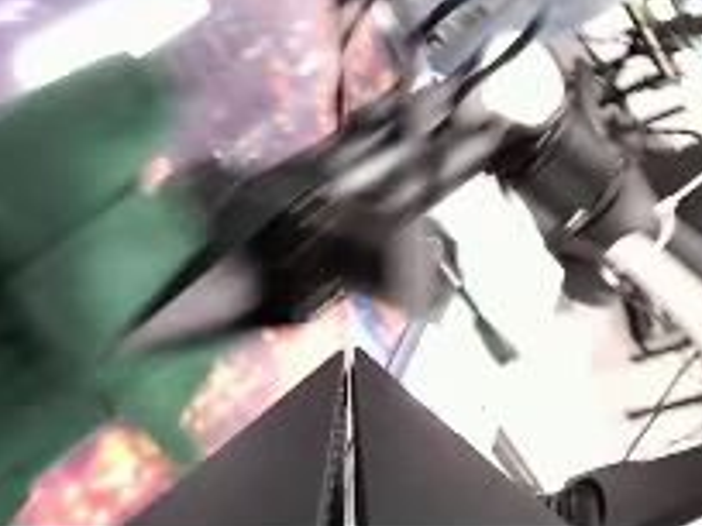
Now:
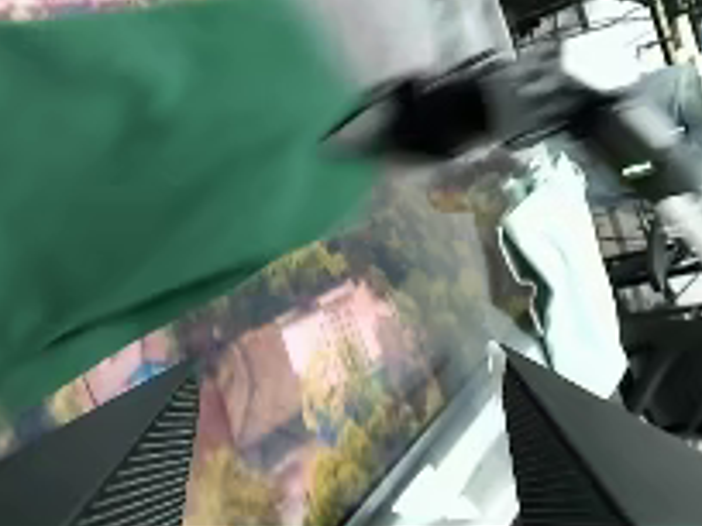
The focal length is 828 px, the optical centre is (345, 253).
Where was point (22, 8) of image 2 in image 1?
out of view
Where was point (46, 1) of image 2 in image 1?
out of view
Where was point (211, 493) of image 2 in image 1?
out of view
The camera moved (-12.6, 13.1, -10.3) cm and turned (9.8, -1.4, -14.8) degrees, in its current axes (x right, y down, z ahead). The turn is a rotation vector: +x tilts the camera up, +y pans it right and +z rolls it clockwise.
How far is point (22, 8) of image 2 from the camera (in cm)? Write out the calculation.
Match in image 1: out of view, so can't triangulate
Depth by eye ~ 47.6 cm
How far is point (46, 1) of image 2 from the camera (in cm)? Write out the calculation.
Match in image 1: out of view, so can't triangulate
Depth by eye ~ 49.1 cm
